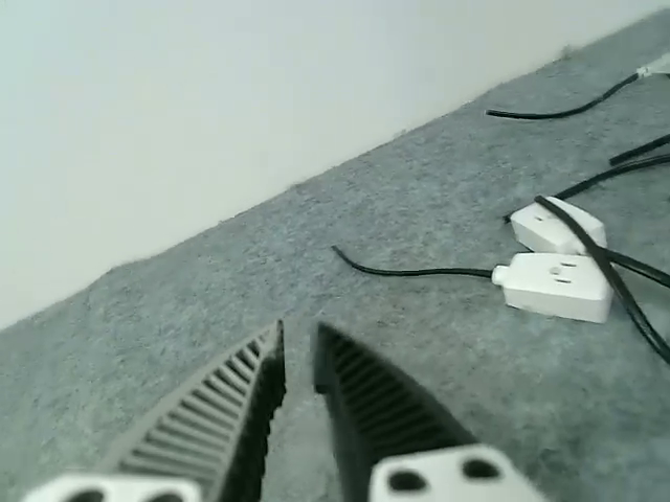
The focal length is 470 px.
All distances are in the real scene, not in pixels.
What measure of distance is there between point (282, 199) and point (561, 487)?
338mm

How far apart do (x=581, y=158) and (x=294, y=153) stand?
244 millimetres

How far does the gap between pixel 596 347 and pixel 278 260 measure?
0.228m

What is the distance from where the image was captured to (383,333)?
0.912 feet

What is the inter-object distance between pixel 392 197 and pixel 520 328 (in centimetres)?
17.4

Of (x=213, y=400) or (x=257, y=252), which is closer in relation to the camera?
(x=213, y=400)

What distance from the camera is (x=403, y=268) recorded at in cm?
31.7

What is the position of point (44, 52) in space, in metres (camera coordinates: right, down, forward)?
(-0.215, -0.149, 0.353)

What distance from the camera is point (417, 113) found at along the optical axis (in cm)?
47.5

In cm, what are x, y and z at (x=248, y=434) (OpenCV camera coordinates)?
(-1.5, 3.4, 8.7)

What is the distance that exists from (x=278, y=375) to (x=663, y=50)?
1.652 ft

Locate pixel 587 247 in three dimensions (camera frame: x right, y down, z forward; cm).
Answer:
(12.9, -0.2, 23.9)

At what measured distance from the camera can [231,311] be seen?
34.3cm

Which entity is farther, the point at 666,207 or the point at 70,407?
the point at 70,407

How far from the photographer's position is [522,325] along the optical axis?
9.77 inches

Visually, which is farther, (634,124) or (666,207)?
(634,124)

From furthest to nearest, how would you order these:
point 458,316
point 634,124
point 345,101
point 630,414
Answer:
point 345,101
point 634,124
point 458,316
point 630,414

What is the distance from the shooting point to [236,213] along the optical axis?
0.461m

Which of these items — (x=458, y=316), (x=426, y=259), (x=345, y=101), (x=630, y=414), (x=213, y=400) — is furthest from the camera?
(x=345, y=101)

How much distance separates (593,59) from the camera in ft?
1.540

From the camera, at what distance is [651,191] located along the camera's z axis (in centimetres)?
29.6

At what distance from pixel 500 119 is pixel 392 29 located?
129 millimetres

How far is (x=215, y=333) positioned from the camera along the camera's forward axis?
1.085ft
